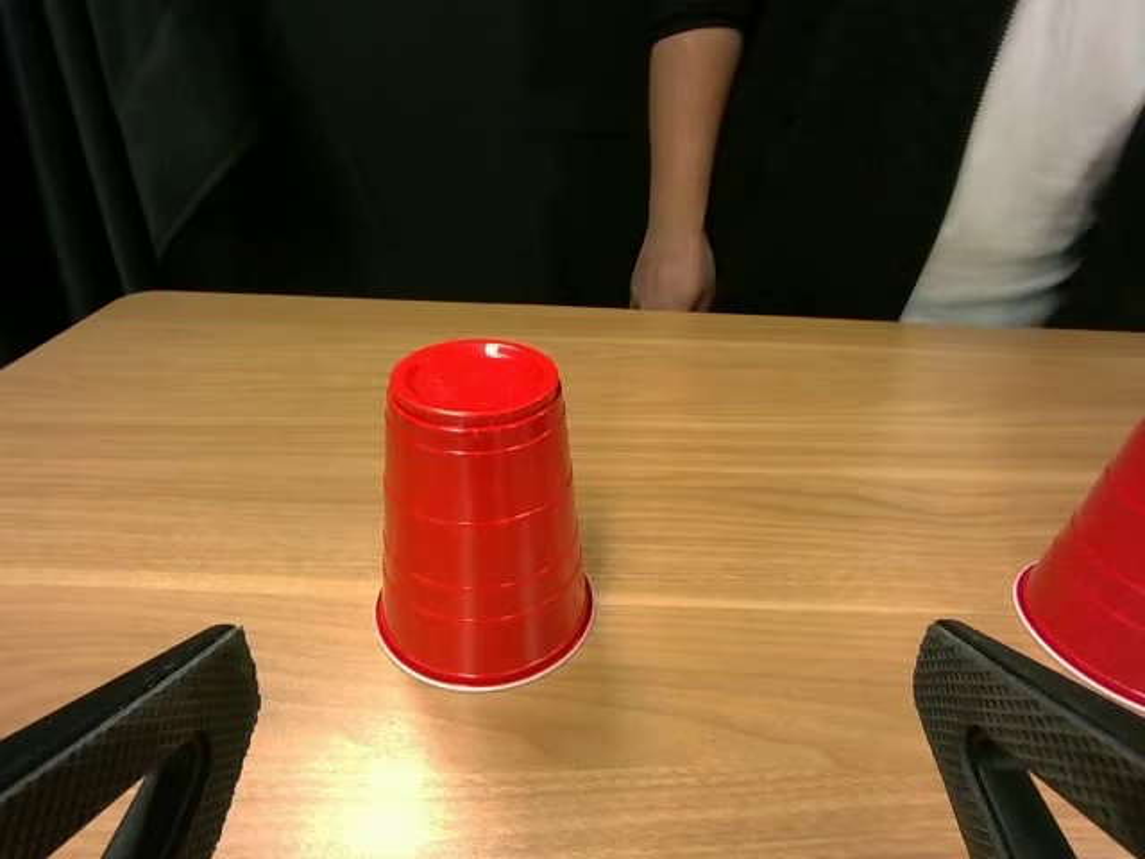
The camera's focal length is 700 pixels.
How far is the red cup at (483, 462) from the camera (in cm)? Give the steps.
Real size: about 13.4 cm
Edge pixels: (483, 340), (483, 688)
Size in pixels = 688 - 340 = 348 px
Distance = focal length * real size / size in pixels = 700 * 13.4 / 348 = 27.0 cm
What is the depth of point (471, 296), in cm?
75.2
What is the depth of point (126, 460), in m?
0.390
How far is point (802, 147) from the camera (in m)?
0.597
